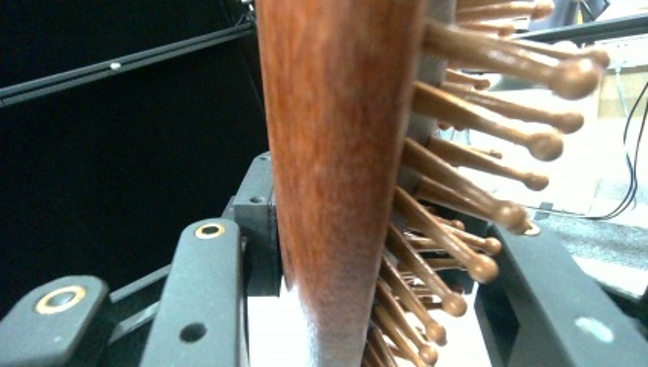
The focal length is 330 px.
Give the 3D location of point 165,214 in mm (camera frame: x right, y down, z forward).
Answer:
(-566, 114, 1191)

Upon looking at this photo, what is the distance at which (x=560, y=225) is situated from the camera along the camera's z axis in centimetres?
137.3

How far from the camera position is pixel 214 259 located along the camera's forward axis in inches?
2.64

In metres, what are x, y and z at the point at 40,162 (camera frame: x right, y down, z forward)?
(-0.785, -0.056, 0.915)

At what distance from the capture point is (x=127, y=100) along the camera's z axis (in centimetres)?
101.7

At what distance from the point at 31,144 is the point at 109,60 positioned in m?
0.31

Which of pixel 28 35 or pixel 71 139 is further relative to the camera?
pixel 71 139

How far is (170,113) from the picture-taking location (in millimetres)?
1115

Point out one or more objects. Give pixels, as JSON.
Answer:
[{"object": "brush", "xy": [336, 153]}]

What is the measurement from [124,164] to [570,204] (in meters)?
1.76

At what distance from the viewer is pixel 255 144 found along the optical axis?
4.495 ft

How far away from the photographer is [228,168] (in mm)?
1309

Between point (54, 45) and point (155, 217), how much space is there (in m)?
0.58

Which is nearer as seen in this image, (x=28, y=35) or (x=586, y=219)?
(x=28, y=35)

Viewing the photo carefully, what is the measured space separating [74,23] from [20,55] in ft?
0.50

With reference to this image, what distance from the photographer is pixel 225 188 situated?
1318 millimetres

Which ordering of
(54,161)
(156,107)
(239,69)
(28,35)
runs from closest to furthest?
(28,35)
(54,161)
(156,107)
(239,69)

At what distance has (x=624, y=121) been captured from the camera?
1.14 m
